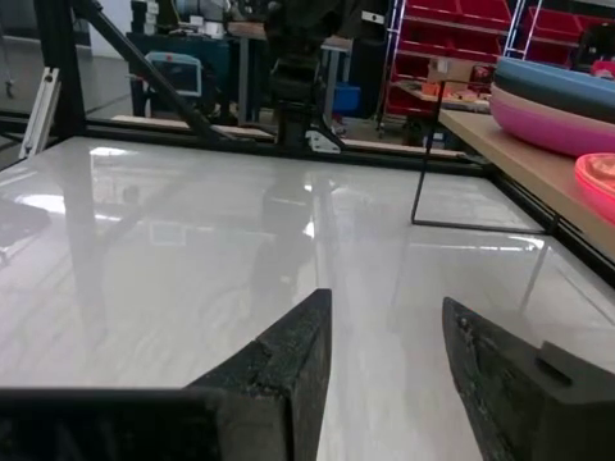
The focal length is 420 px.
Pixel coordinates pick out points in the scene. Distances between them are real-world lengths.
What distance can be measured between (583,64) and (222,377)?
4297 millimetres

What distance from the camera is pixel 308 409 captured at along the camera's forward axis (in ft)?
0.246

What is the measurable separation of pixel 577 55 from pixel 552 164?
3.982 metres

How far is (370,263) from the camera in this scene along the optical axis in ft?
1.398

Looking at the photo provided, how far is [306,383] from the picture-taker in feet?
0.238

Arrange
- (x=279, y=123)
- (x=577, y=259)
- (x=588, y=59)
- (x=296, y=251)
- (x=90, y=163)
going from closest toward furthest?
(x=296, y=251)
(x=577, y=259)
(x=90, y=163)
(x=279, y=123)
(x=588, y=59)

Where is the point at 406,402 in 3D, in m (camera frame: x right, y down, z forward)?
(0.066, 0.115, 0.270)

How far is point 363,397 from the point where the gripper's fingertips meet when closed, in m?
0.188

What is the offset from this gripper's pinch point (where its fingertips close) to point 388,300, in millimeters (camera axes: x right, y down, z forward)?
(54, 44, 261)

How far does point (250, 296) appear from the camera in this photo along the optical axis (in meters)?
0.358

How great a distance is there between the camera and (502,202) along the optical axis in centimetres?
62.6

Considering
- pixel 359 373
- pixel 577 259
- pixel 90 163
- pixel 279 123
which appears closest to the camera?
pixel 359 373

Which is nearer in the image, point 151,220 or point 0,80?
point 151,220

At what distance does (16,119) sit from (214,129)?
300mm

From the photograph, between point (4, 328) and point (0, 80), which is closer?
point (4, 328)

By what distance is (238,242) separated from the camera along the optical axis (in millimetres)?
439

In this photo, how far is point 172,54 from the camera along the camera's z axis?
2.362 meters

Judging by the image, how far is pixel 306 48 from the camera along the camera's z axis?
0.602m

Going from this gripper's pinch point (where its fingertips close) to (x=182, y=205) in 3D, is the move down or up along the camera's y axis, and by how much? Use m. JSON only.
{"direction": "up", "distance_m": 0.049}

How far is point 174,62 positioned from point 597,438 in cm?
259.9

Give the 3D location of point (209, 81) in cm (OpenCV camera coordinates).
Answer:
(-58.0, -89.3, 253.2)

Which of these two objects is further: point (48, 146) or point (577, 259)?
point (48, 146)

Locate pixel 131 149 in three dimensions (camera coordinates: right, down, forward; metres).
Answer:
(-0.269, -0.125, 0.659)

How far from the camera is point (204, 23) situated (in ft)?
7.898

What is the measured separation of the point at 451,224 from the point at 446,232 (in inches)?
0.77

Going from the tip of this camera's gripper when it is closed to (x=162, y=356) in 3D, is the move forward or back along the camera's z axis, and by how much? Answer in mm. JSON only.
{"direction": "forward", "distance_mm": 182}

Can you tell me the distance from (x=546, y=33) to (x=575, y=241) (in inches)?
149.23
